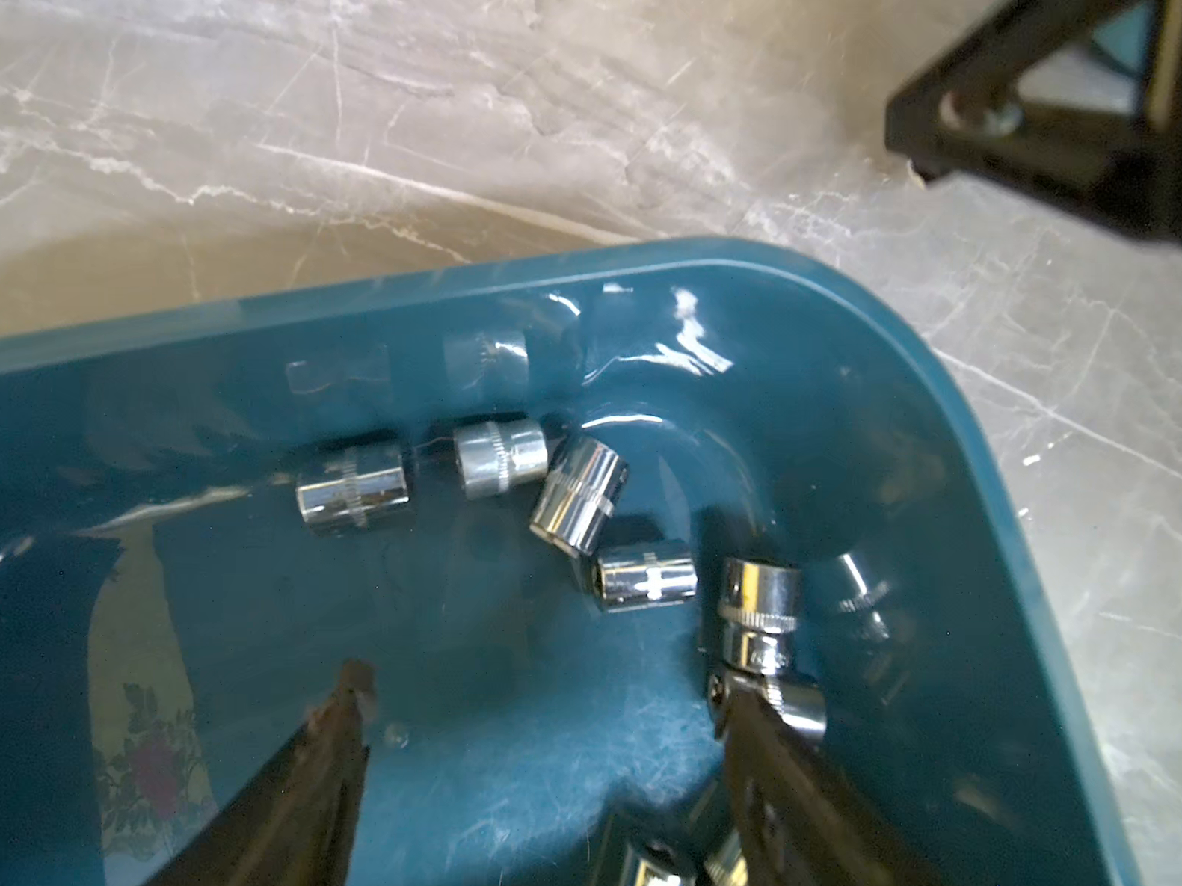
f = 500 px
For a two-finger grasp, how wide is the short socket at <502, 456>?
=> 23mm wide.
